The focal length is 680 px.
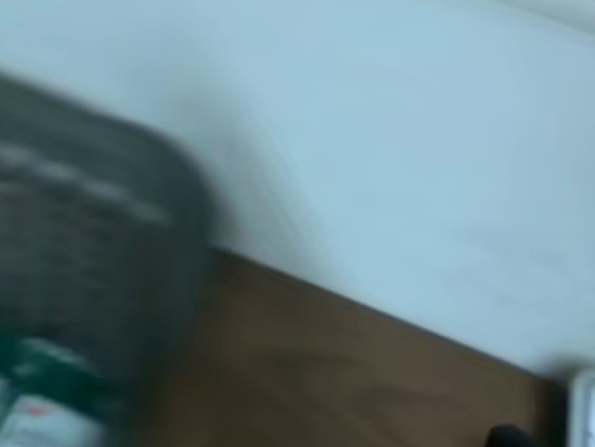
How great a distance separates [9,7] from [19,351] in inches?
11.93

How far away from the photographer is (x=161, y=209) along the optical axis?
16.54 inches

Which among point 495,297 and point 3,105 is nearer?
point 3,105

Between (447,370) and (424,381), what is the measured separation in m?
0.029

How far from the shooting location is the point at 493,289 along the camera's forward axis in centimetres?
66.0

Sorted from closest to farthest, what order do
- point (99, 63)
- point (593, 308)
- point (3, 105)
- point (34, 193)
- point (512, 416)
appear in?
point (3, 105), point (34, 193), point (99, 63), point (593, 308), point (512, 416)

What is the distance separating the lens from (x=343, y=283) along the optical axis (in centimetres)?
71.4

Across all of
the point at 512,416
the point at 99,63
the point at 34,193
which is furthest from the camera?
the point at 512,416

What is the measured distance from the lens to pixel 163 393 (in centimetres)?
61.1

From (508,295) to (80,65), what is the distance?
1.473ft

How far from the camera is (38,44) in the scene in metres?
0.596

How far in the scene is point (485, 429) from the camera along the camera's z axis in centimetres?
67.5

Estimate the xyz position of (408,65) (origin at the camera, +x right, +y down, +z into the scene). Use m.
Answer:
(0.080, -0.117, 0.519)

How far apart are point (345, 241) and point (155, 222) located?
27.8 centimetres

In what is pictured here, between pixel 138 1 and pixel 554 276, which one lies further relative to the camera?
pixel 554 276

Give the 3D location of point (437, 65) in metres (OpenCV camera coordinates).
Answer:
(0.100, -0.115, 0.514)

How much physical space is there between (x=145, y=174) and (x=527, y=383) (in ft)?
1.584

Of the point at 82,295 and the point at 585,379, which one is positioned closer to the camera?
the point at 82,295

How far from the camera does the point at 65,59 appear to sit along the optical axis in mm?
599

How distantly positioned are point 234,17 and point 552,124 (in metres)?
0.249

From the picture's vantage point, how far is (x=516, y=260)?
2.056ft

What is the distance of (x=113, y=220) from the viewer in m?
0.444

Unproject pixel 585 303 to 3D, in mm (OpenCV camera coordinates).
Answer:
(252, 71, 642)
